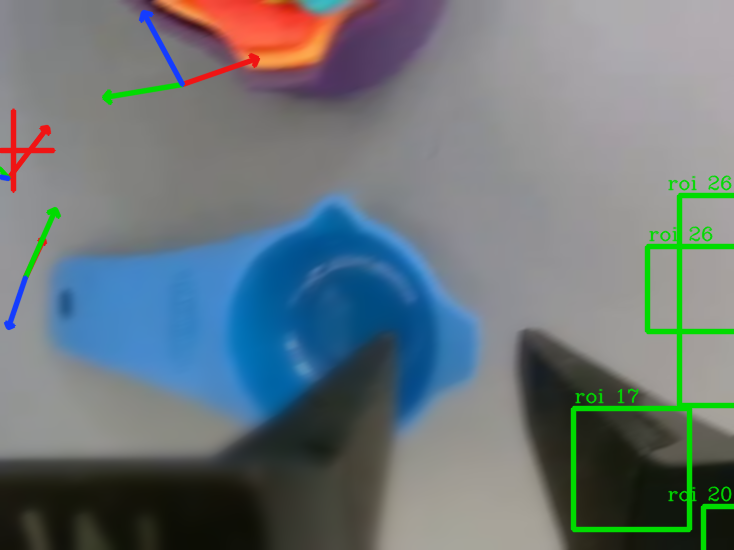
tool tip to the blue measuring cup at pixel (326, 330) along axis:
0.026 m
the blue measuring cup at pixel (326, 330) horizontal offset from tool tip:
0.037 m to the left
